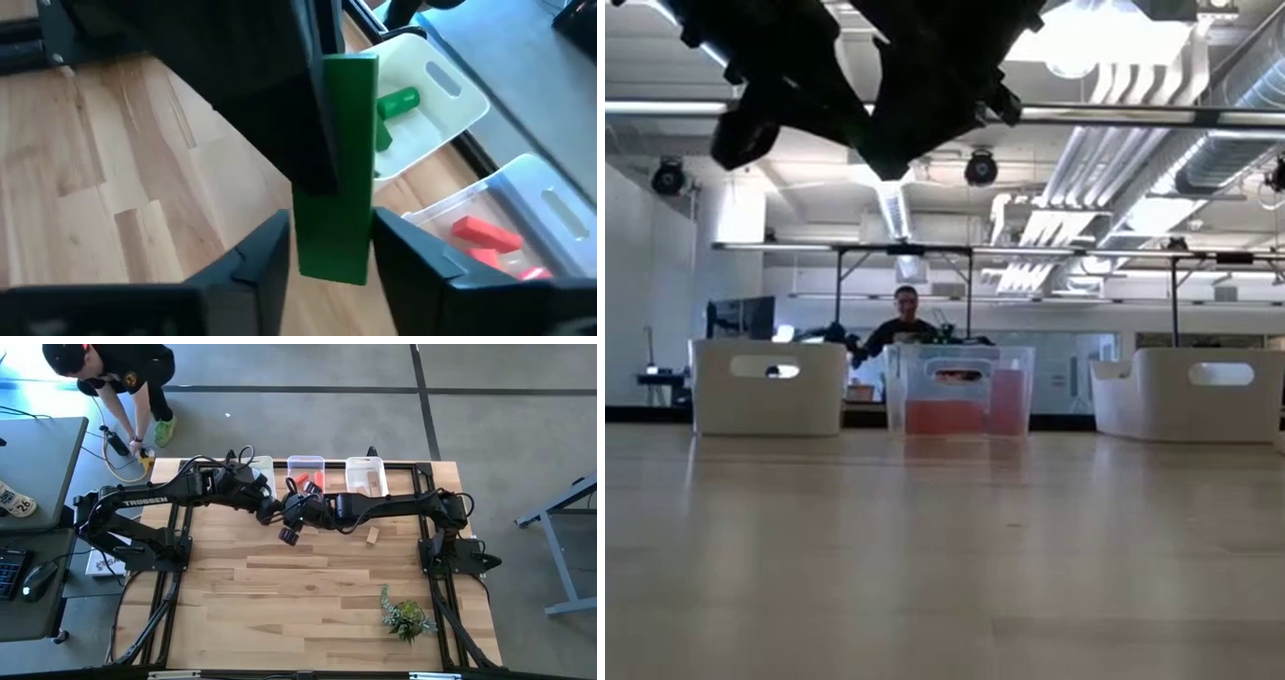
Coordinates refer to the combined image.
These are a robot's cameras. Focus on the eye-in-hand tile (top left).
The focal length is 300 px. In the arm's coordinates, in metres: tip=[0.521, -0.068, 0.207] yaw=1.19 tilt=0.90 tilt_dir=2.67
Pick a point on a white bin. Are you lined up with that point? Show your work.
White bin: at (420, 112)
Spot straight below the gripper: (332, 220)
Offset right in the picture ≈ 0.179 m
Offset up in the picture ≈ 0.246 m
Picture right, in the arm's axes = (cos(yaw), sin(yaw)) = (cos(1.19), sin(1.19)) = (0.372, 0.928)
Picture up, in the arm's axes = (-sin(yaw), cos(yaw)) = (-0.928, 0.372)
Move = offset right × picture right + offset up × picture up = 0.179 × (0.372, 0.928) + 0.246 × (-0.928, 0.372) = (-0.162, 0.258) m
New position = tip + move = (0.521, -0.068) + (-0.162, 0.258) = (0.359, 0.190) m
Distance to move = √((-0.162)² + 0.258²) = 0.305 m
Lined up (within 0.02 m)? 0.305 ≥ 0.02, so no
